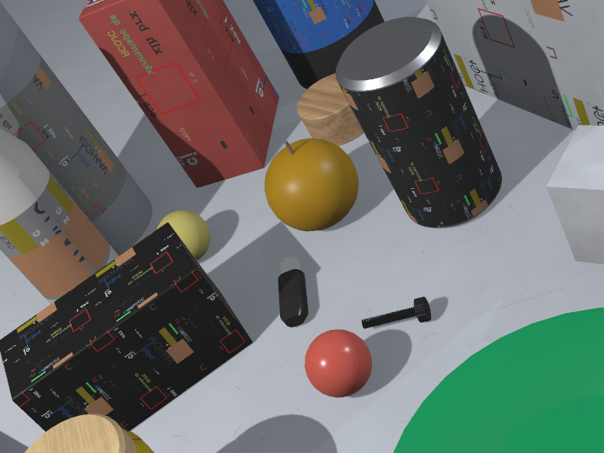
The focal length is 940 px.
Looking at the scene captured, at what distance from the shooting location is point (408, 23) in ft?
1.821

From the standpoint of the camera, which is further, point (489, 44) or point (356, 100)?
point (489, 44)

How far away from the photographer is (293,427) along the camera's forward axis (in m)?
0.540

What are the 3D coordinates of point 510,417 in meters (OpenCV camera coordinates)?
(0.104, 0.095, 0.473)

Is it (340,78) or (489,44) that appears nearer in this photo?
(340,78)

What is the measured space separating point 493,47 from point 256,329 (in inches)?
9.54

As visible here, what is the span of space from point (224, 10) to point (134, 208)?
173 mm

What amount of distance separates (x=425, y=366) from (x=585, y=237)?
4.43 inches

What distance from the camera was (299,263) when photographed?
0.635 meters

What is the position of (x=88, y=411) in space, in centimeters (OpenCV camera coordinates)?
(-13.1, 11.3, 57.8)

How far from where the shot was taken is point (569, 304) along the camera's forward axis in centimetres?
51.5

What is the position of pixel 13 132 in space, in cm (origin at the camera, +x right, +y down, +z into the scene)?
(-20.4, -6.7, 66.5)

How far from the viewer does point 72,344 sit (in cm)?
56.4

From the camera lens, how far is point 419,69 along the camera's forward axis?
52.4 centimetres

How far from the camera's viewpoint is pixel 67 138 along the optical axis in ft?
2.267

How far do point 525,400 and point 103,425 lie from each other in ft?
0.688

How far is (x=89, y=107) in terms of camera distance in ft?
3.171

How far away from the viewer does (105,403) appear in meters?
0.580

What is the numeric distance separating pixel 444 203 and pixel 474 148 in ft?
0.128

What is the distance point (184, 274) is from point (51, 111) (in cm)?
19.5
